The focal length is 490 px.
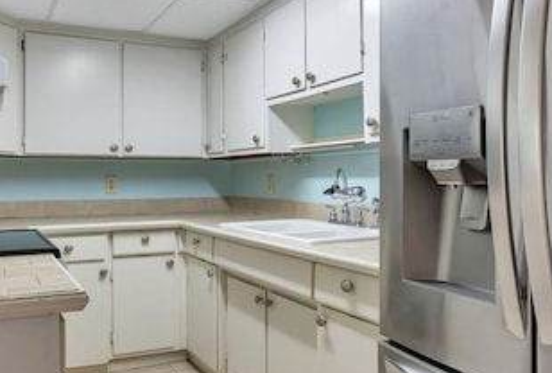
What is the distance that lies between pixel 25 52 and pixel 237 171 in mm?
1639

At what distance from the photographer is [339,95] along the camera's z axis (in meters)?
2.52

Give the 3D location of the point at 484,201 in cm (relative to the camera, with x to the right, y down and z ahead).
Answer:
(38, 3, 101)

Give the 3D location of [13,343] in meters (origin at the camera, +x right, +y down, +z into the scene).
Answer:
(-0.56, 0.33, 0.96)

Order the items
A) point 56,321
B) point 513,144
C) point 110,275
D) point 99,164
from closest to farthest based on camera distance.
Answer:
point 513,144 < point 56,321 < point 110,275 < point 99,164

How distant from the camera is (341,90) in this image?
235cm

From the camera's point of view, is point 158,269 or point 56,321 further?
point 158,269

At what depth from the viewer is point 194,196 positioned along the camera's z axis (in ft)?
11.8

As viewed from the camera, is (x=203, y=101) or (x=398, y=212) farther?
(x=203, y=101)

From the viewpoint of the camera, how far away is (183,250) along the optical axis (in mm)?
2880

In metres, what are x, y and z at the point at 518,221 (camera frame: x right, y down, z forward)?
(0.37, 0.06, 0.85)

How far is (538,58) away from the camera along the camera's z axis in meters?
0.79

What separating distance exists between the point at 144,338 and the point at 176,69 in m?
1.75

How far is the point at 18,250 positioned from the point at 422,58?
1328mm

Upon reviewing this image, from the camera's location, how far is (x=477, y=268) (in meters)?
1.03

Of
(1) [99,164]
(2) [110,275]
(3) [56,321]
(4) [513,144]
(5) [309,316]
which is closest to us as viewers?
(4) [513,144]

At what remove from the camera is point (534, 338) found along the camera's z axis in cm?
85

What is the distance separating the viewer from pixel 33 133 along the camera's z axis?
2.78 metres

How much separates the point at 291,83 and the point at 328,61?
298 millimetres

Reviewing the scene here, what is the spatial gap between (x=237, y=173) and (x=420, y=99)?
2.66 meters

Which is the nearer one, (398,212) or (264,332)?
(398,212)

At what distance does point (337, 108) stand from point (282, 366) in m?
1.35

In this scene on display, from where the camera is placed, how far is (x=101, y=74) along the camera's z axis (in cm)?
302
